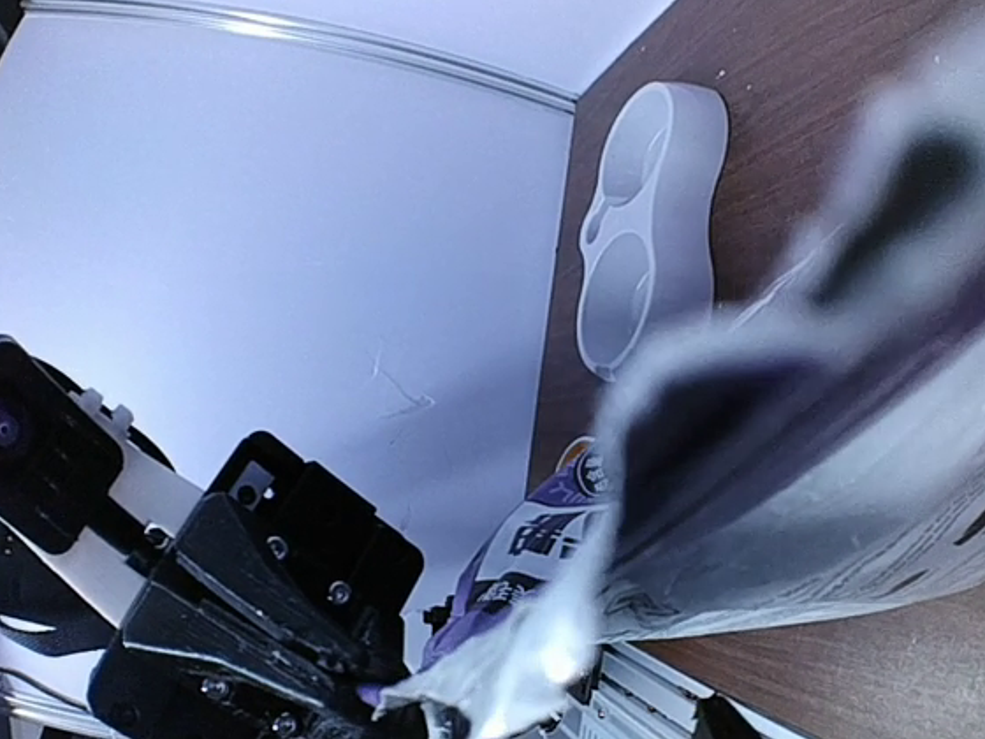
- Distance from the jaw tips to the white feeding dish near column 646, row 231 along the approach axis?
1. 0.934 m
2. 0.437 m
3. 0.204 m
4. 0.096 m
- 2. 0.437 m
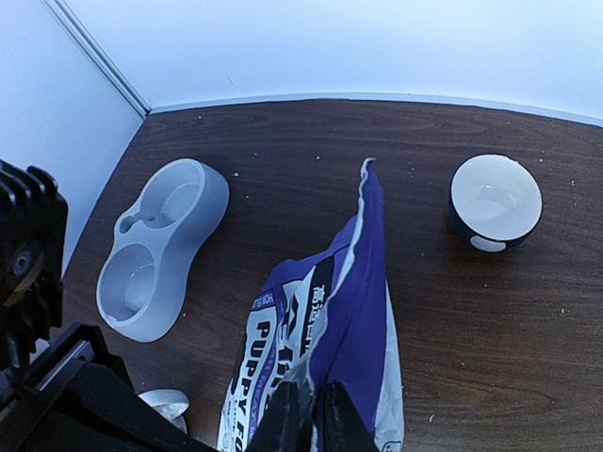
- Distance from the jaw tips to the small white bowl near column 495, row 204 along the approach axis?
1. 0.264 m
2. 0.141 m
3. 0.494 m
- 1. 0.264 m
